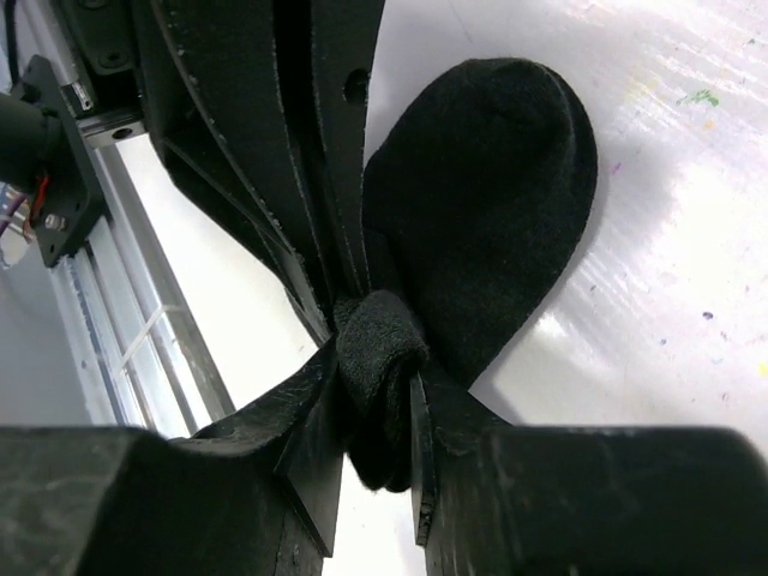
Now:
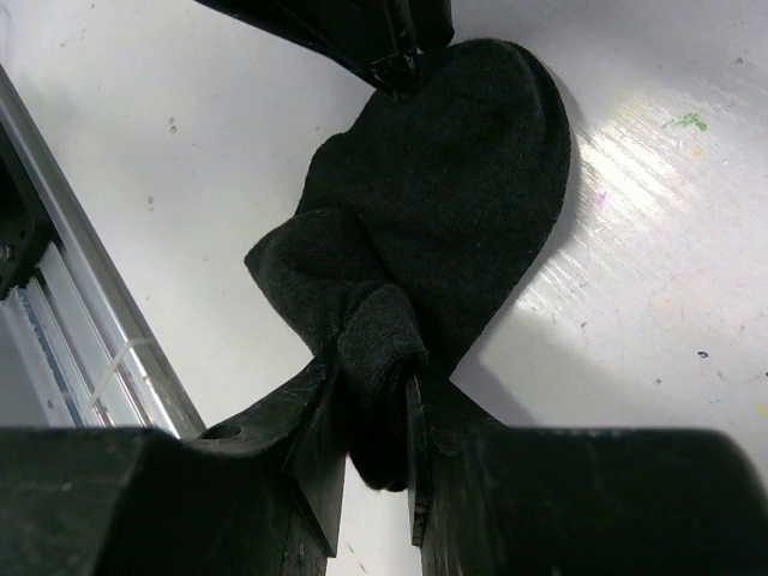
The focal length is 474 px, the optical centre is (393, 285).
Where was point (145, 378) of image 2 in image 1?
[174, 341]
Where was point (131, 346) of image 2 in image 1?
[164, 311]
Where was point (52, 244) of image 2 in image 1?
[102, 218]
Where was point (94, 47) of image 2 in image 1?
hidden
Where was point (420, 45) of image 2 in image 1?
moved
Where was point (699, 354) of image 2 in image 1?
[704, 315]
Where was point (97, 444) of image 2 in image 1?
on the gripper
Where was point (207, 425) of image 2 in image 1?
[226, 386]
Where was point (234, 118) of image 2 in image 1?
hidden
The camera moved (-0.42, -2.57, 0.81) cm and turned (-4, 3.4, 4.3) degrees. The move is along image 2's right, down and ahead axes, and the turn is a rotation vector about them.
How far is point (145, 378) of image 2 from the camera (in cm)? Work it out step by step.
In image 1: (174, 341)
Lens distortion: small
Without the rotation = (174, 341) rotated by (4, -3.4, -4.3) degrees = (144, 327)
Parallax in y = 327 − 378 = -51 px
Pixels from centre = 327 − 285 = 42 px
Depth = (focal length × move down − pixels from centre × move ahead) / parallax = (474 × (-2.57) − 42 × 0.81) / (-51) = (-1218.18 − 34.02) / (-51) = -1252.2 / (-51) = 24.6 cm
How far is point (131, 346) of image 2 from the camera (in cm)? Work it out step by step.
In image 1: (164, 311)
Lens distortion: small
Without the rotation = (164, 311) rotated by (4, -3.4, -4.3) degrees = (130, 297)
Parallax in y = 297 − 346 = -49 px
Pixels from centre = 297 − 285 = 12 px
Depth = (focal length × move down − pixels from centre × move ahead) / parallax = (474 × (-2.57) − 12 × 0.81) / (-49) = (-1218.18 − 9.72) / (-49) = -1227.9 / (-49) = 25.1 cm
